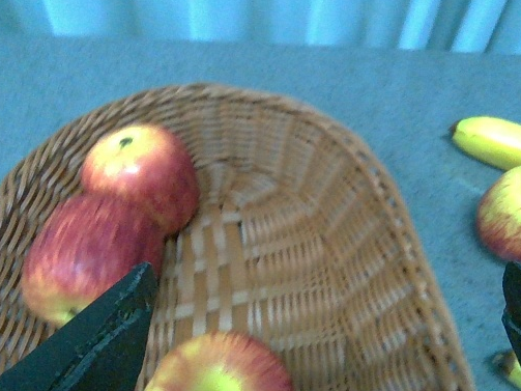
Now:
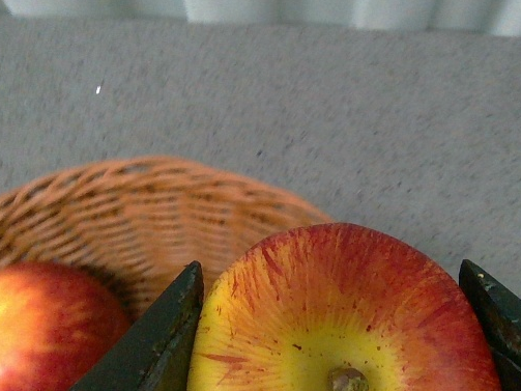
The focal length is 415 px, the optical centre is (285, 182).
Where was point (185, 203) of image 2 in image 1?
[227, 107]
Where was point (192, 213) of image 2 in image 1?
[231, 113]
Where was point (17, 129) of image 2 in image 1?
[79, 99]
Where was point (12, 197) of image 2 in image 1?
[125, 100]
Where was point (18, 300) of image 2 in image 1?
[153, 130]
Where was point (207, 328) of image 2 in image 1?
moved
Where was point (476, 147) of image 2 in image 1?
[393, 105]
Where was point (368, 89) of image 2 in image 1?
[321, 76]
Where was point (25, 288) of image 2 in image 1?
[154, 127]
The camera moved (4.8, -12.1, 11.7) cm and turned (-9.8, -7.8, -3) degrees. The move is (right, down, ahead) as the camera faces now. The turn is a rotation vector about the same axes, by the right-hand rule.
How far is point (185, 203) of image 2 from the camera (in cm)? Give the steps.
Match in image 1: (227, 107)
Lens distortion: small
With the camera's turn undone = (227, 107) rotated by (9.8, 7.8, 3) degrees = (289, 30)
Parallax in y = 30 − 203 = -173 px
Pixels from centre = 30 − 182 = -152 px
Depth = (focal length × move down − pixels from centre × move ahead) ÷ parallax = (415 × (-12.1) − (-152) × 11.7) ÷ (-173) = (-5021.5 − (-1778.4)) ÷ (-173) = -3243.1 ÷ (-173) = 18.7 cm
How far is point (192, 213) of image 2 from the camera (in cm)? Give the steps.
Match in image 1: (231, 113)
Lens distortion: small
With the camera's turn undone = (231, 113) rotated by (9.8, 7.8, 3) degrees = (292, 37)
Parallax in y = 37 − 213 = -176 px
Pixels from centre = 37 − 182 = -145 px
Depth = (focal length × move down − pixels from centre × move ahead) ÷ parallax = (415 × (-12.1) − (-145) × 11.7) ÷ (-176) = (-5021.5 − (-1696.5)) ÷ (-176) = -3325 ÷ (-176) = 18.9 cm
